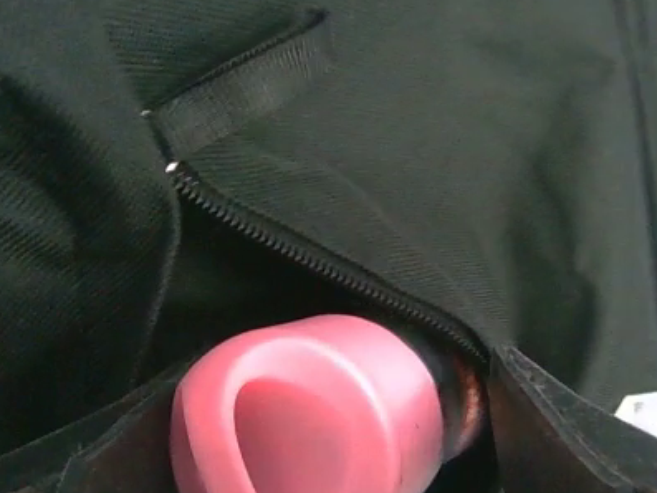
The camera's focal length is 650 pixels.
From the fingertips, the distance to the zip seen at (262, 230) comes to 3.8 centimetres.
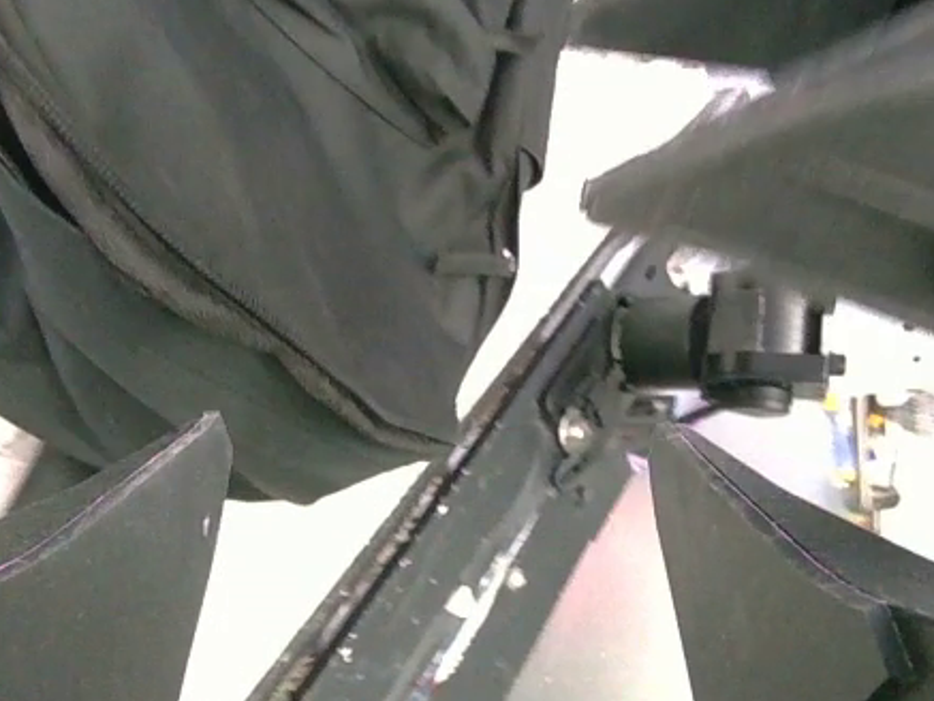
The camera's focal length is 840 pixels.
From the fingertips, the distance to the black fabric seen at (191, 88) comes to 12.7 centimetres.
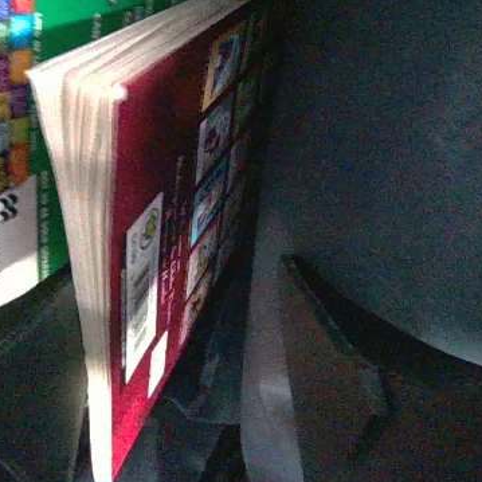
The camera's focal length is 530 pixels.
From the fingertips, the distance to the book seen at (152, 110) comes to 5.6 centimetres.
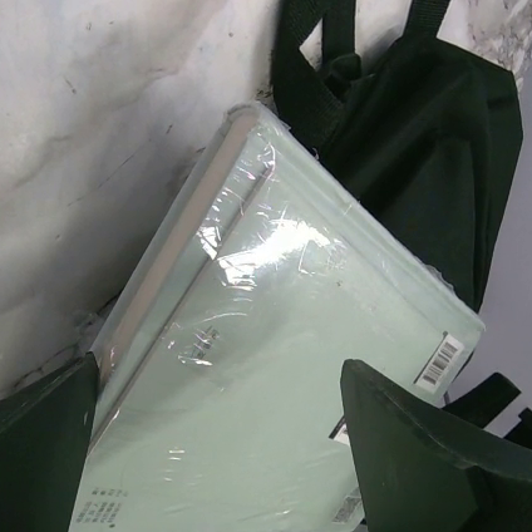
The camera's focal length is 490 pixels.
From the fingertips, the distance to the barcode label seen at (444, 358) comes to 14.9 centimetres.
